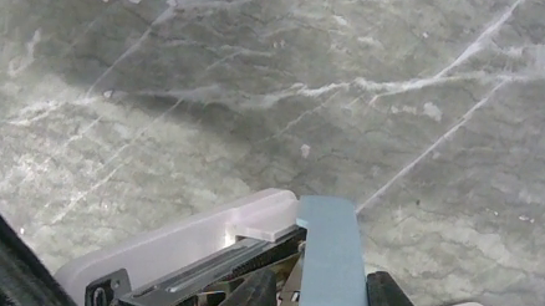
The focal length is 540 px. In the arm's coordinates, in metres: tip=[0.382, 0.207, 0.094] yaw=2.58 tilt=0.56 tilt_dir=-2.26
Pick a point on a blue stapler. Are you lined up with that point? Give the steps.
Blue stapler: at (329, 255)
Where the gripper would land: (322, 280)
Offset right in the image ≈ 0.002 m
Offset up in the image ≈ 0.007 m
Image right, in the arm's axes = (cos(yaw), sin(yaw)) = (cos(2.58), sin(2.58)) = (-0.846, 0.533)
Image up, in the arm's axes = (-sin(yaw), cos(yaw)) = (-0.533, -0.846)
Move = offset right * image right + offset up * image up = 0.002 * (-0.846, 0.533) + 0.007 * (-0.533, -0.846) = (-0.005, -0.005) m
Target = tip + move = (0.382, 0.207) + (-0.005, -0.005) = (0.377, 0.202) m
Length of the move = sqrt((-0.005)^2 + (-0.005)^2) = 0.007 m
Lined up (within 0.02 m)? 0.007 < 0.02, so yes
